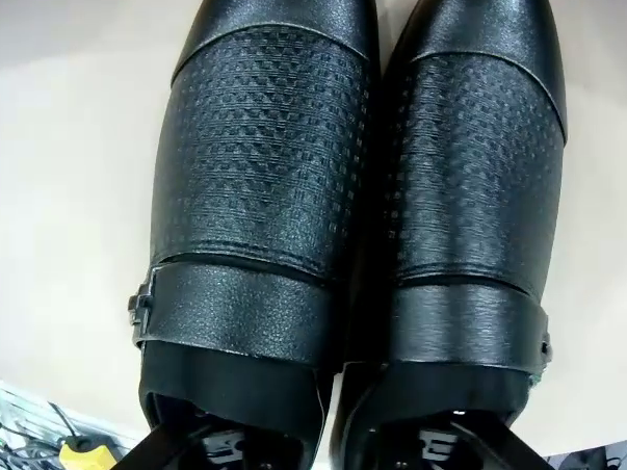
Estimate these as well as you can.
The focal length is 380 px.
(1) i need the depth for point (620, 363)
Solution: 7.8 in
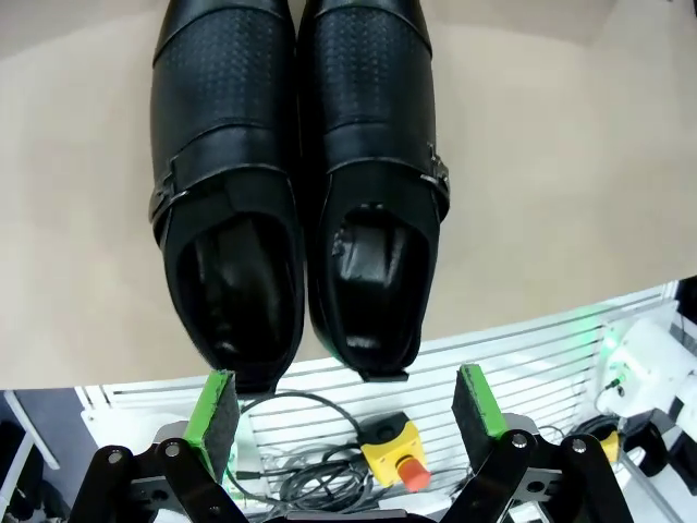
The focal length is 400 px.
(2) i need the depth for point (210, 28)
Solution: 6.8 in
